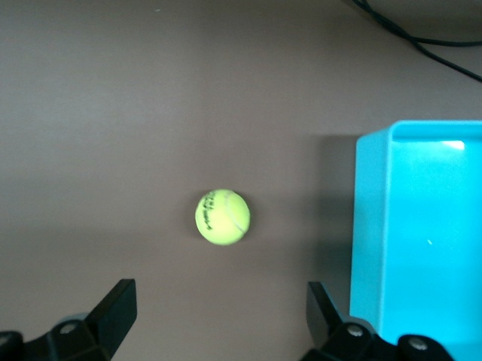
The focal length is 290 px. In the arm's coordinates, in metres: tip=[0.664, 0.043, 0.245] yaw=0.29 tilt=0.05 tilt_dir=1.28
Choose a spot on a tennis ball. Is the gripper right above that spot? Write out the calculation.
Tennis ball: pixel (221, 210)
Spot straight below the gripper: (228, 222)
Gap right in the picture ≈ -0.007 m
Gap up in the picture ≈ 0.012 m
Picture right, in the arm's axes = (cos(yaw), sin(yaw)) = (cos(0.29), sin(0.29)) = (0.958, 0.286)
Picture up, in the arm's axes = (-sin(yaw), cos(yaw)) = (-0.286, 0.958)
Move = gap right × picture right + gap up × picture up = -0.007 × (0.958, 0.286) + 0.012 × (-0.286, 0.958) = (-0.010, 0.009) m
Target = tip + move = (0.664, 0.043) + (-0.010, 0.009) = (0.654, 0.052) m
Distance to move = √((-0.010)² + 0.009²) = 0.013 m
Lined up (within 0.02 m)? 0.013 < 0.02, so yes
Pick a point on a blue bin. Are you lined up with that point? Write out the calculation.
Blue bin: pixel (417, 259)
Spot straight below the gripper: (228, 222)
Gap right in the picture ≈ 0.279 m
Gap up in the picture ≈ -0.080 m
Picture right, in the arm's axes = (cos(yaw), sin(yaw)) = (cos(0.29), sin(0.29)) = (0.958, 0.286)
Picture up, in the arm's axes = (-sin(yaw), cos(yaw)) = (-0.286, 0.958)
Move = gap right × picture right + gap up × picture up = 0.279 × (0.958, 0.286) + (-0.080) × (-0.286, 0.958) = (0.290, 0.003) m
Target = tip + move = (0.664, 0.043) + (0.290, 0.003) = (0.954, 0.046) m
Distance to move = √(0.290² + 0.003²) = 0.290 m
Lined up (within 0.02 m)? 0.290 ≥ 0.02, so no
